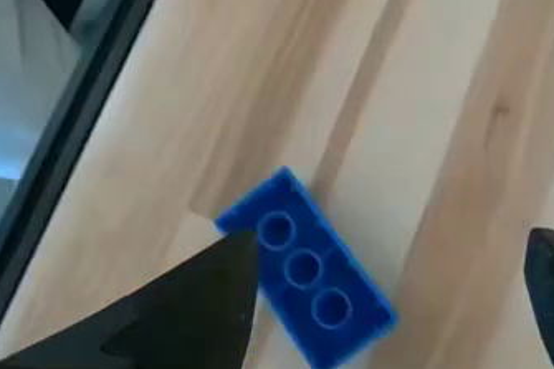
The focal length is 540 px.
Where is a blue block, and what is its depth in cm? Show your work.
Position in the image: (331, 306)
Edge pixels: (250, 192), (360, 349)
Apparent size = √((360 − 250)² + (349 − 192)²) = 192 px
Actual size ≈ 6.2 cm
Distance from the camera = focal length × actual size / apparent size = 540 × 6.2 / 192 = 17.4 cm
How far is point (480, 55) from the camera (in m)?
0.206
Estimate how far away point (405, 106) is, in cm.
20.6
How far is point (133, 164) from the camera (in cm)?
21.8
